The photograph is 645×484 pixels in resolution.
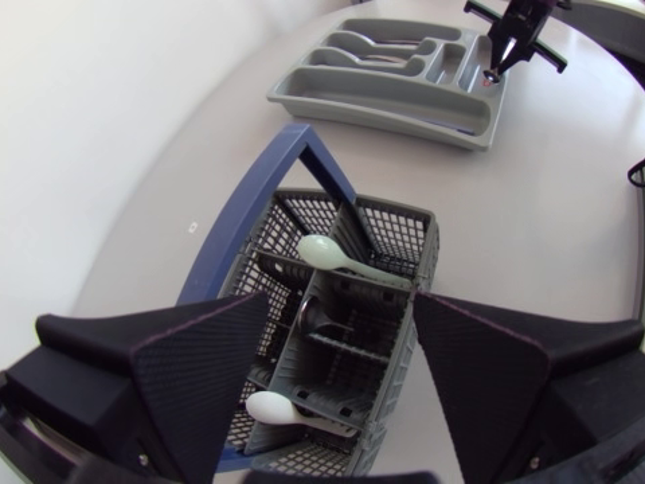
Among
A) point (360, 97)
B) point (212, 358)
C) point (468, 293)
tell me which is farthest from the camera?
point (360, 97)

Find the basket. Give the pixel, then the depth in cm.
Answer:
[386, 230], 26.0 cm

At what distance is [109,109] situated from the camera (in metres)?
0.49

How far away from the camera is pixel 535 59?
1.236 ft

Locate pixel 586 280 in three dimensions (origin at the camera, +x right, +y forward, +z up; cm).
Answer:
(28.1, 23.5, -4.8)

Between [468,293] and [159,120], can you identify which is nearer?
[468,293]

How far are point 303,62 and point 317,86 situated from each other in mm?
56

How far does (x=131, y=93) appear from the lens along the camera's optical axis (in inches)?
20.27

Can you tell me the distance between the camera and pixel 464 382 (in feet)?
0.23

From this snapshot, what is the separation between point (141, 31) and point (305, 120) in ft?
1.48

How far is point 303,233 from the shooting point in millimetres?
317

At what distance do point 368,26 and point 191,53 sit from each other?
42.7 centimetres

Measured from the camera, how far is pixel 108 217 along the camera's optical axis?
0.57 meters

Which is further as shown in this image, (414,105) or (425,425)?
(414,105)

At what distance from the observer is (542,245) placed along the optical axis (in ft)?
0.89

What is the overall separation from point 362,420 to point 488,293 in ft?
0.60

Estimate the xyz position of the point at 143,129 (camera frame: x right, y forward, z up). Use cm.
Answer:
(-41.5, 57.6, 24.6)

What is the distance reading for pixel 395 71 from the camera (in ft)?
1.46
